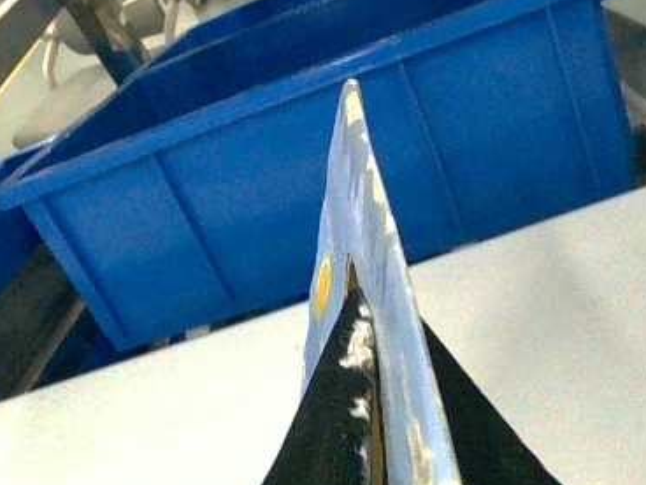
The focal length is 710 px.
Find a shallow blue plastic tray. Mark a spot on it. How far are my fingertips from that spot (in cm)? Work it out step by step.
Where the fingertips would meet: at (368, 314), depth ≈ 10.0 cm
Shallow blue plastic tray: at (176, 201), depth ≈ 53.1 cm
Ahead = object depth - fingertip depth = 53.1 - 10.0 = 43.1 cm
Right of the fingertips ≈ -10.7 cm
Down from the fingertips ≈ 1.2 cm
Straight-line distance = sqrt(ahead^2 + right^2 + down^2) = sqrt(43.1^2 + (-10.7)^2 + 1.2^2) = 44.4 cm
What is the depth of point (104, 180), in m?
0.533
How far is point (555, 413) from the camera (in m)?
0.343
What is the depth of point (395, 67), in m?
0.476
